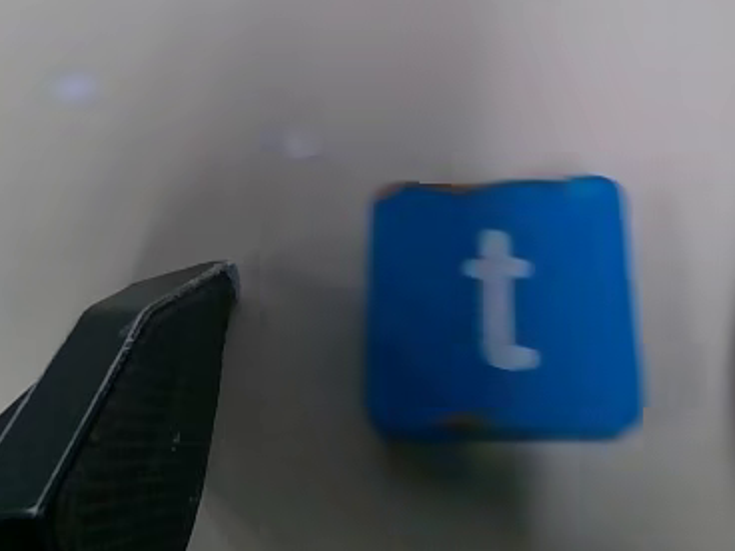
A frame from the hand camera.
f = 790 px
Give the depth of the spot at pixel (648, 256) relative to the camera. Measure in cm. 10.3 cm
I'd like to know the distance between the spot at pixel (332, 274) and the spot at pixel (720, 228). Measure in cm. 5.2 cm
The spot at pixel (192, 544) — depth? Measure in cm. 9.3 cm
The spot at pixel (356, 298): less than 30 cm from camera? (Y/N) Y
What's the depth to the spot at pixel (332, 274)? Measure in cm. 10.4 cm
